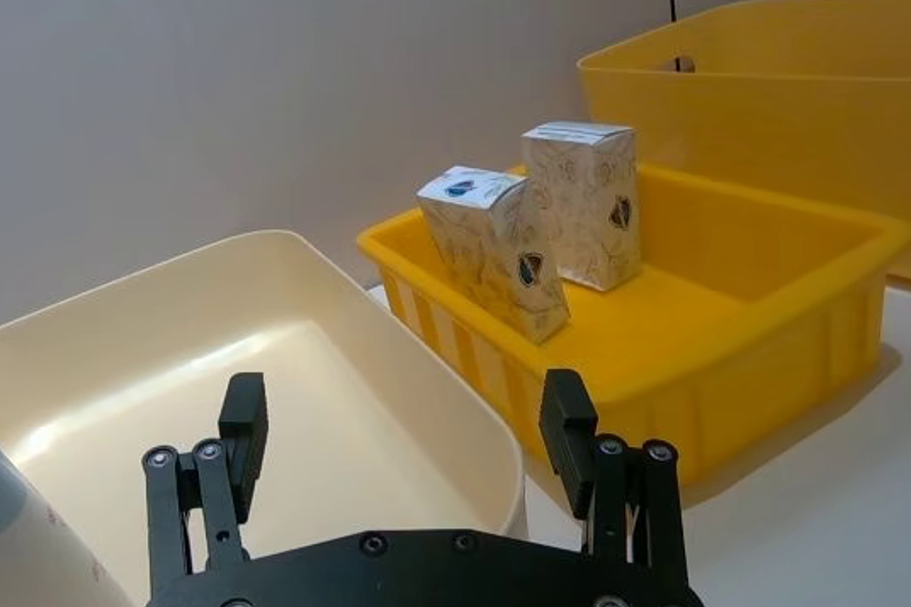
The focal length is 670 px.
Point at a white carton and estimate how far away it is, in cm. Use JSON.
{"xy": [480, 211], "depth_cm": 34.9}
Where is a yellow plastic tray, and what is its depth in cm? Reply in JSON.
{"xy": [801, 101], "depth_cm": 35.9}
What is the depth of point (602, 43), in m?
0.552
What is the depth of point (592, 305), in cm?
41.8
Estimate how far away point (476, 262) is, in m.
0.378
